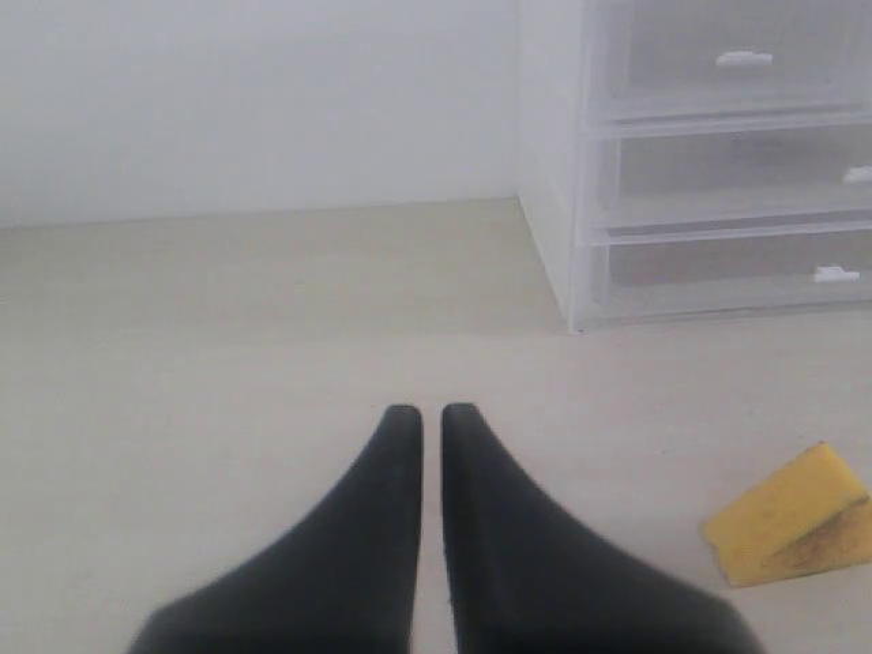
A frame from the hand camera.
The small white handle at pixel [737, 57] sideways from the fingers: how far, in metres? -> It's 0.174 m to the right.
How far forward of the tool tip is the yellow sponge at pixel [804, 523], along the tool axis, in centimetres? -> It's 14.1 cm.
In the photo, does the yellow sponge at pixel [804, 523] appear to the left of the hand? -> No.
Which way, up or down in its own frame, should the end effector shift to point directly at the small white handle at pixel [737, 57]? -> It's up.
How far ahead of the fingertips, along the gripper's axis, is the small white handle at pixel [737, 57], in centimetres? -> Close to 31.3 cm.
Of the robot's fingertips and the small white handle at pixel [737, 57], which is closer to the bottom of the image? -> The robot's fingertips are nearer the bottom of the image than the small white handle at pixel [737, 57].
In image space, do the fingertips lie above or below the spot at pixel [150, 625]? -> The fingertips appear above the spot at pixel [150, 625] in the image.
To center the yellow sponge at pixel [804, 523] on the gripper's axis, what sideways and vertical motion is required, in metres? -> Move 0.160 m to the right and 0.124 m down.
